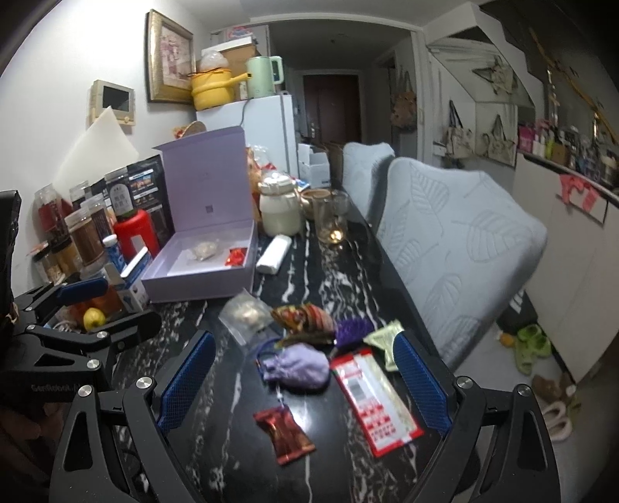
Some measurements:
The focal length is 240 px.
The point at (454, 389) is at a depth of 7 cm.
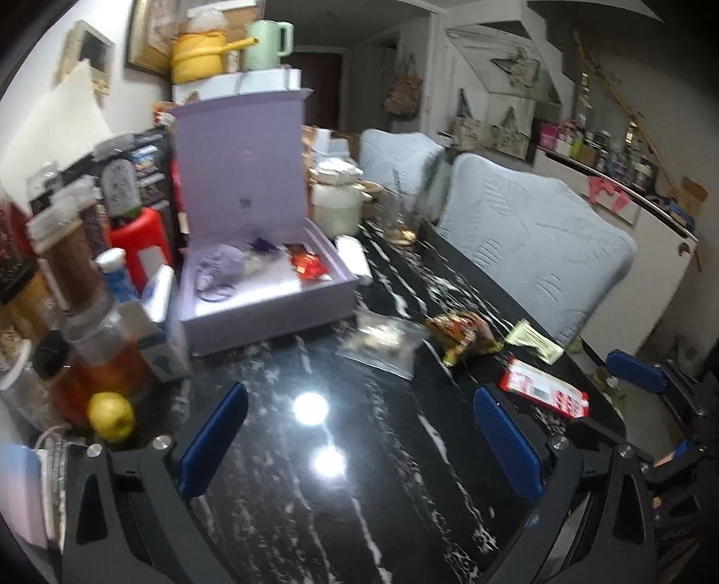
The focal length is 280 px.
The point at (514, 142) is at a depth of 191 cm.
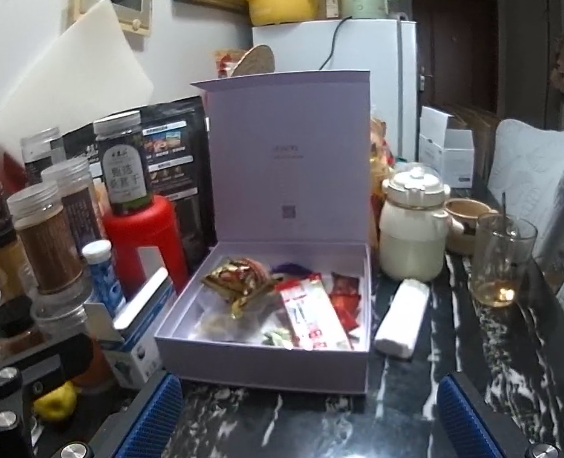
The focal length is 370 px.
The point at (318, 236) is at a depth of 52 cm.
